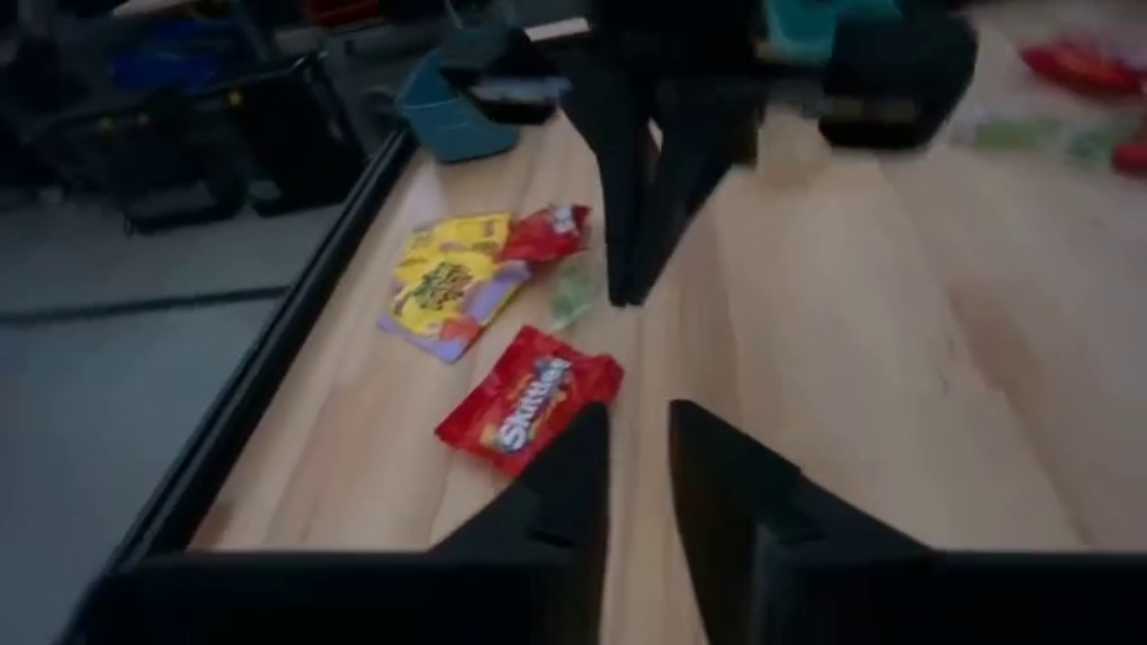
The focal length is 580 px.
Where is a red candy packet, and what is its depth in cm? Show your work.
Position in the image: (547, 378)
Opposite edges: (486, 457), (578, 351)
Size in the image = sqrt((578 - 486)^2 + (457 - 351)^2) = 140 px
Physical size ≈ 7.3 cm
Distance = focal length * physical size / size in the image = 580 * 7.3 / 140 = 30.2 cm
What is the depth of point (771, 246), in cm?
35.4
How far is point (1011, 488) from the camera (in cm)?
22.4
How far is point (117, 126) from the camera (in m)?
2.21
